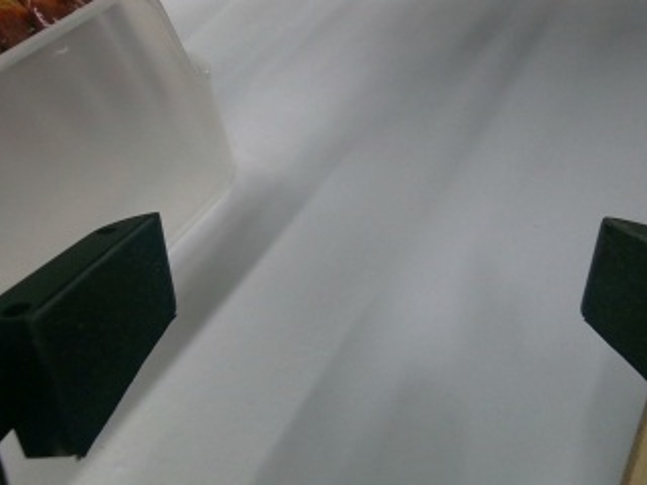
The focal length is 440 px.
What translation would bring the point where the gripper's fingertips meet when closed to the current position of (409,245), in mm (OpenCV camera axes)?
(17, -1, 56)

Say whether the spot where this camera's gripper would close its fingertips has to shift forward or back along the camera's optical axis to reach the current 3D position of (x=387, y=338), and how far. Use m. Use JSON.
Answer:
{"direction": "forward", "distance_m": 0.036}

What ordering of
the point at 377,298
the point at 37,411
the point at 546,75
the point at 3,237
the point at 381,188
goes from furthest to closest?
the point at 546,75
the point at 381,188
the point at 377,298
the point at 3,237
the point at 37,411

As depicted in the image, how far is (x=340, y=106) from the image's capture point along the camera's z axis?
0.734 feet

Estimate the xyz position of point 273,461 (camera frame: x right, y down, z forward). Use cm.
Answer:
(-1.5, 6.6, 13.2)

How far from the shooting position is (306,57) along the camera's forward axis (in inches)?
10.01

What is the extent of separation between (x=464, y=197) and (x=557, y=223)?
0.118ft

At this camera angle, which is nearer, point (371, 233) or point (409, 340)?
point (409, 340)

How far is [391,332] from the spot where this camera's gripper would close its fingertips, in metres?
0.047

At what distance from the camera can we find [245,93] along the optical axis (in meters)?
0.245

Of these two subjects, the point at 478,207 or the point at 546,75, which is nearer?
the point at 478,207

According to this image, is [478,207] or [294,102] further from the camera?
[294,102]

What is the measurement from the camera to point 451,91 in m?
0.213

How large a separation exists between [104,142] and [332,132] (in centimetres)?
10.5

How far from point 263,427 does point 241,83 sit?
188 mm

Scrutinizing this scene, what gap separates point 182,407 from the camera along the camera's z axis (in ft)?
0.485

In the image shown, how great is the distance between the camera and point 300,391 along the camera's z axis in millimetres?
143

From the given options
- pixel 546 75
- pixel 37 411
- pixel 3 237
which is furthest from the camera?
pixel 546 75

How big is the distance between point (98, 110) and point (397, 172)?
0.114 metres

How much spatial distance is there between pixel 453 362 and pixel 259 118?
157mm

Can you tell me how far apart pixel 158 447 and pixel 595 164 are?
0.628 feet

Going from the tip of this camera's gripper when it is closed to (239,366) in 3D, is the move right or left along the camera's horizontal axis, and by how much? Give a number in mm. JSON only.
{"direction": "left", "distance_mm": 45}

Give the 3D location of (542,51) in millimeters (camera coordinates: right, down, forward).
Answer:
(113, -98, 218)

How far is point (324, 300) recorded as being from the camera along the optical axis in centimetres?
16.0

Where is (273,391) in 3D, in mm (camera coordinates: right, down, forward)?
(-16, 49, 145)

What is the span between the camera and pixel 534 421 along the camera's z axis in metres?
0.123

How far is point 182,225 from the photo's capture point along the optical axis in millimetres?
187
